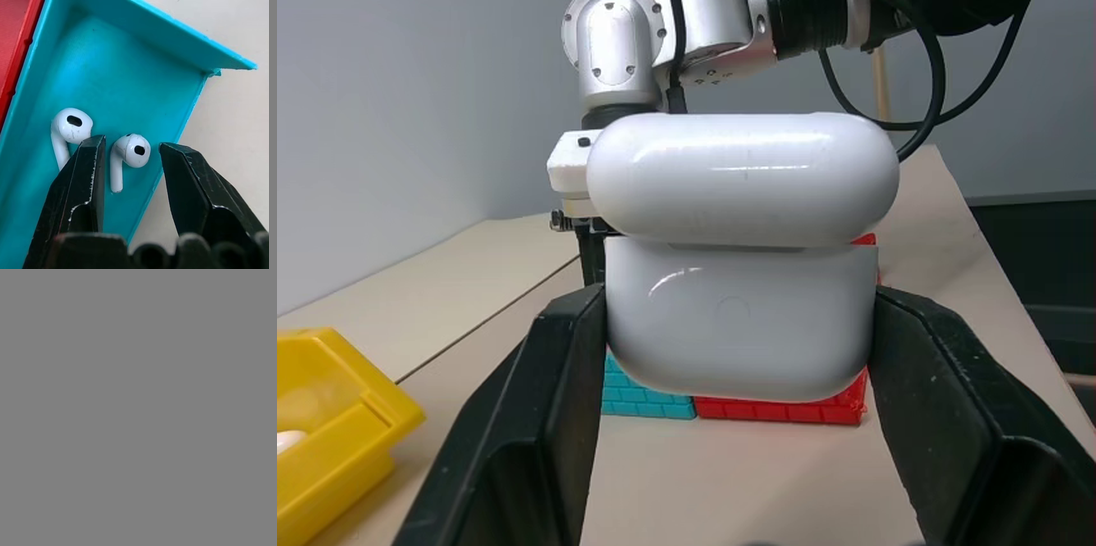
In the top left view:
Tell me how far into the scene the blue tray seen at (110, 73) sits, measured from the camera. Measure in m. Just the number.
0.102
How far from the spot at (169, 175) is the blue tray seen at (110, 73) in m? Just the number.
0.053
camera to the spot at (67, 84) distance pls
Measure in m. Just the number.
0.095
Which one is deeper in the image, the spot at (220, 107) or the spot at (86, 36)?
spot at (220, 107)
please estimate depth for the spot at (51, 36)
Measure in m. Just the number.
0.080
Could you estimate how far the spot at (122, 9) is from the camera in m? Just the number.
0.076
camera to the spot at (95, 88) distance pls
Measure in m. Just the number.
0.101
